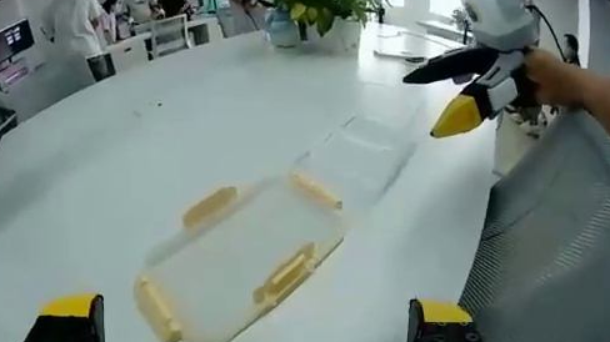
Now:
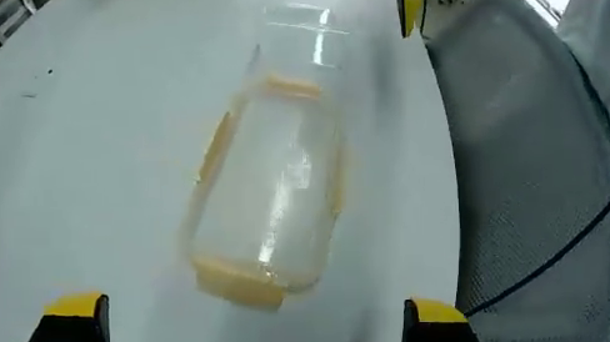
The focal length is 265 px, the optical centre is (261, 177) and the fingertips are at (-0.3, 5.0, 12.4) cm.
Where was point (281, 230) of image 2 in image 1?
[225, 292]
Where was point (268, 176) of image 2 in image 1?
[242, 250]
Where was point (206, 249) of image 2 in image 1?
[154, 278]
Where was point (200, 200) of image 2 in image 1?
[179, 243]
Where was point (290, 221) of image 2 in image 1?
[233, 291]
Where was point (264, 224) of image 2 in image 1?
[215, 283]
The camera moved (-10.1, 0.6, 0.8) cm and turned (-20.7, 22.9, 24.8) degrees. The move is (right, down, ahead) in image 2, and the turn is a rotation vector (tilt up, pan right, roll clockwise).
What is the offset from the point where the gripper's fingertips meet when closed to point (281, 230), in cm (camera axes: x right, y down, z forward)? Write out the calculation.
Same point in image 1: (225, 292)
Lens distortion: small
Without the rotation = (225, 292) rotated by (20.7, -22.9, -24.8) degrees = (151, 225)
Disparity in x = 151 - 281 = -130 px
Pixels from centre = 151 - 261 = -110 px
Depth = (focal length × move right - pixels from centre × move ahead) / disparity = (265 × (-10.1) - (-110) × 0.8) / (-130) = (-2676.5 - (-88)) / (-130) = -2588.5 / (-130) = 19.9 cm
Right of the camera ≈ 1.6 cm
Down from the camera ≈ 4.1 cm
Offset = (right, down, depth) - fingertips = (1.6, 4.1, 19.9) - (-0.3, 5.0, 12.4) = (1.9, -0.9, 7.5) cm
Between the fingers? no
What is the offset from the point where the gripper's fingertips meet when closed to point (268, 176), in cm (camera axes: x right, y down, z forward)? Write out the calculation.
Same point in image 1: (242, 250)
Lens distortion: small
Without the rotation = (242, 250) rotated by (20.7, -22.9, -24.8) degrees = (146, 182)
Disparity in x = 146 - 268 = -122 px
Pixels from centre = 146 - 261 = -115 px
Depth = (focal length × move right - pixels from centre × move ahead) / disparity = (265 × (-10.1) - (-115) × 0.8) / (-122) = (-2676.5 - (-92)) / (-122) = -2584.5 / (-122) = 21.2 cm
Right of the camera = (x - centre x) × depth / focal length = (268 - 261) × 21.2 / 265 = 0.6 cm
Down from the camera = (y - centre y) × depth / focal length = (176 - 177) × 21.2 / 265 = -0.1 cm
Offset = (right, down, depth) - fingertips = (0.6, -0.1, 21.2) - (-0.3, 5.0, 12.4) = (0.9, -5.1, 8.8) cm
Between the fingers? no
